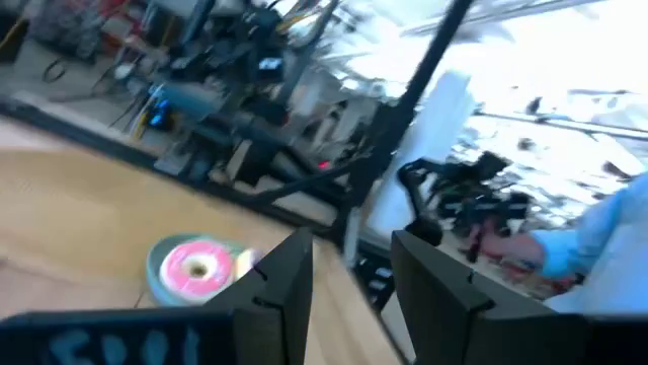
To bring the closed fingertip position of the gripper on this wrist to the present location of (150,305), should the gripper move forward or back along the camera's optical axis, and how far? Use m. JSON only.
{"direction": "forward", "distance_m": 0.245}

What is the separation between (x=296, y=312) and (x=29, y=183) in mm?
544

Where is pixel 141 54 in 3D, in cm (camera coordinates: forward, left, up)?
(368.8, 210.8, 148.3)

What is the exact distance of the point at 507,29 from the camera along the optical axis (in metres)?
3.532

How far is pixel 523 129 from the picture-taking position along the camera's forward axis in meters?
3.904

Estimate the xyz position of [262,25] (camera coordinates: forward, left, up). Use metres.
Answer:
(0.559, 0.110, 0.272)

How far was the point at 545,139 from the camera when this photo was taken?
384.3cm

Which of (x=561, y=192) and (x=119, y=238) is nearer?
(x=119, y=238)

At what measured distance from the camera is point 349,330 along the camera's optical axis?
51.5 centimetres

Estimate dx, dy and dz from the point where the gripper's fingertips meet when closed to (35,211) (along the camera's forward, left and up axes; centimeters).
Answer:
(28.8, 36.7, -1.3)

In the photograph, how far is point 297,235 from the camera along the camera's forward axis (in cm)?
9.9

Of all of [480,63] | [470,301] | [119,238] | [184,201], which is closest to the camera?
[470,301]

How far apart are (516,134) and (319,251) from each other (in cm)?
402.6

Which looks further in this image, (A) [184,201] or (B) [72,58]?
(B) [72,58]

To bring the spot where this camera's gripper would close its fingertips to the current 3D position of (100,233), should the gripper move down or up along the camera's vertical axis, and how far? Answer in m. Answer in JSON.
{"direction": "down", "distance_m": 0.044}

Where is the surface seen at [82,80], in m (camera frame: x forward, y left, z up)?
(3.267, 2.463, 1.051)

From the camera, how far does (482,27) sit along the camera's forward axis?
3616 millimetres

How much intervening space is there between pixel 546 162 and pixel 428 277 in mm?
4624

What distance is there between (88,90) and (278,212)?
3428 mm

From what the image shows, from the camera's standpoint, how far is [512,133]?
396.0 cm

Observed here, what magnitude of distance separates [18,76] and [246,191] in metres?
3.233

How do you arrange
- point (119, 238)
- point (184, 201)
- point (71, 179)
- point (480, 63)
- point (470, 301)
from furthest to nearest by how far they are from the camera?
point (480, 63), point (184, 201), point (71, 179), point (119, 238), point (470, 301)

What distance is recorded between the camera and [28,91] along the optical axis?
2.596 m

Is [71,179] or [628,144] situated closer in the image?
[71,179]

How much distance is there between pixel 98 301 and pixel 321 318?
0.977 ft

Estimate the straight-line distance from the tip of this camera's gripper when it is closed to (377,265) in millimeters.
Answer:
837

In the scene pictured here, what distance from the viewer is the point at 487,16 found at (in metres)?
3.549
